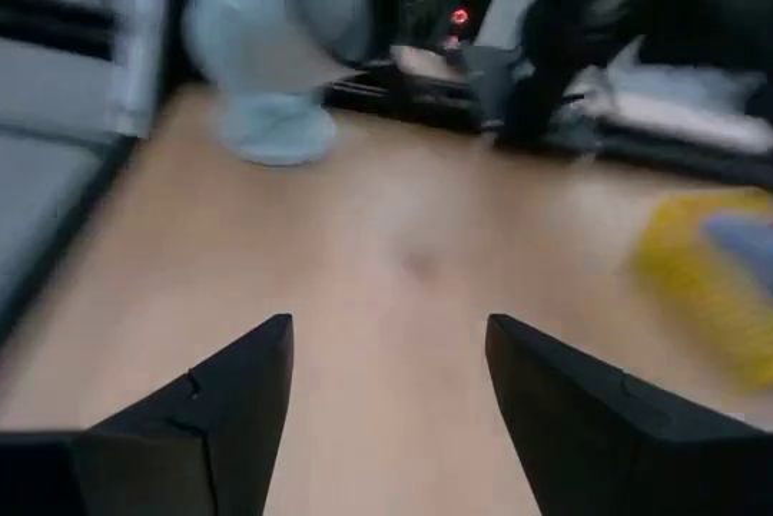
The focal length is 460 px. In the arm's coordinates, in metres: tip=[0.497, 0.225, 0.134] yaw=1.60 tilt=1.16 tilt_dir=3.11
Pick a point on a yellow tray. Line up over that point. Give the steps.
Yellow tray: at (760, 336)
Going straight down, the gripper lands: below the image
Error right in the image ≈ 0.283 m
Error up in the image ≈ 0.120 m
Image right, in the arm's axes = (cos(yaw), sin(yaw)) = (cos(1.60), sin(1.60)) = (-0.029, 1.000)
Image up, in the arm's axes = (-sin(yaw), cos(yaw)) = (-1.000, -0.029)
Move = error right * image right + error up * image up = 0.283 * (-0.029, 1.000) + 0.120 * (-1.000, -0.029) = (-0.128, 0.280) m
Target = tip + move = (0.497, 0.225) + (-0.128, 0.280) = (0.369, 0.505) m
Length of the move = sqrt((-0.128)^2 + 0.280^2) = 0.308 m
Lined up before moving (within 0.02 m)? 0.308 >= 0.02, so no
